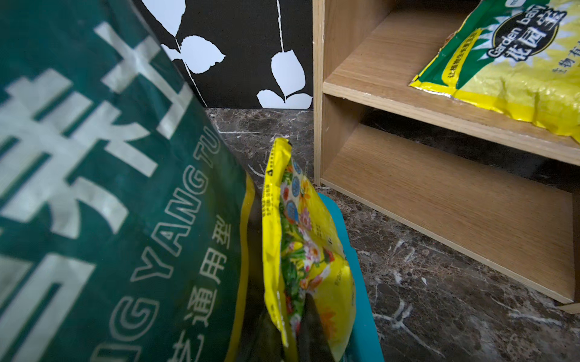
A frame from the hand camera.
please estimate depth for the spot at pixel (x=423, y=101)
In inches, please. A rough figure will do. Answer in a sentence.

The camera sees the spot at pixel (x=423, y=101) at a depth of 7 in.

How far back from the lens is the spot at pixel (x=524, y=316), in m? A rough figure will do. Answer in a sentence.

The spot at pixel (x=524, y=316) has a depth from the camera of 0.22 m.

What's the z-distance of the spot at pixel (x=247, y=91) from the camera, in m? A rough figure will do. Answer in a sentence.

Looking through the camera, the spot at pixel (x=247, y=91) is about 0.50 m away.

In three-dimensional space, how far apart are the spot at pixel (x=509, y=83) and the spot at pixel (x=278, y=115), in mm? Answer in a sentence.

In the real scene, the spot at pixel (x=509, y=83) and the spot at pixel (x=278, y=115) are separated by 376 mm, point to point.

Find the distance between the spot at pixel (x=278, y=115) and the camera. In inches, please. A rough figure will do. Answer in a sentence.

The spot at pixel (x=278, y=115) appears at a camera distance of 18 in.

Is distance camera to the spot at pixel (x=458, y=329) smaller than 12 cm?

no

